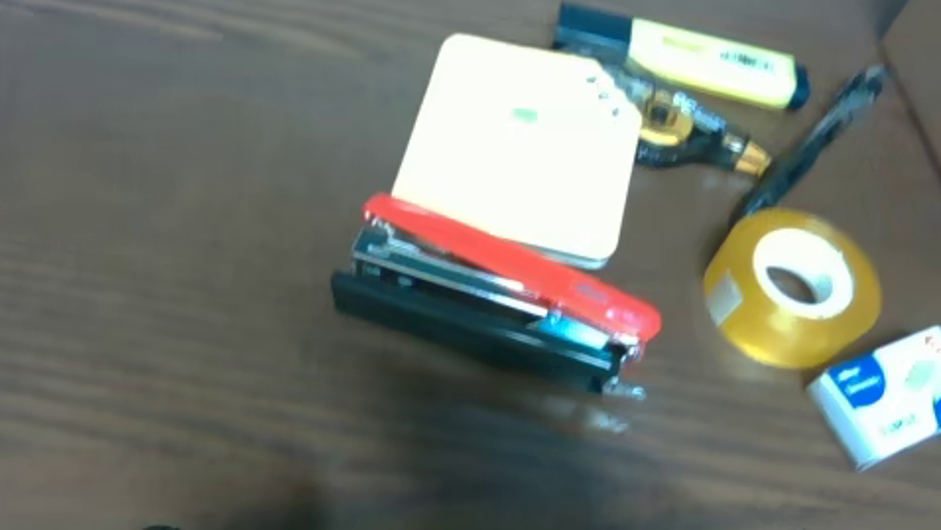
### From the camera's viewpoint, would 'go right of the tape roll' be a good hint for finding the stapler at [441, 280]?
no

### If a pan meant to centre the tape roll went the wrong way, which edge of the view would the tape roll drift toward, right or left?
right

